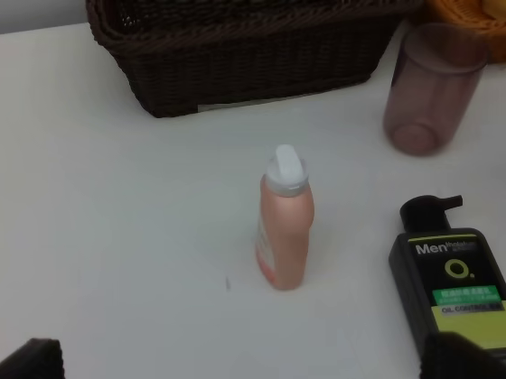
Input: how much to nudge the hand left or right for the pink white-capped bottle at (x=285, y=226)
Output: 3.7 centimeters right.
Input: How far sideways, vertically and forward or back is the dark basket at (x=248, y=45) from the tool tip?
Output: 1.9 centimeters right, 2.8 centimeters up, 39.3 centimeters forward.
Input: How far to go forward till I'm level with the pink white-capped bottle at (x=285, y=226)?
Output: 22.4 centimeters.
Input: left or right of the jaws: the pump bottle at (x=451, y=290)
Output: Right.
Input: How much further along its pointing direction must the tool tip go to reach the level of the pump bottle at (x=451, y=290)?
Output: 22.0 centimeters.
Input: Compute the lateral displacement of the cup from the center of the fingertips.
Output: 15.9 centimeters right.
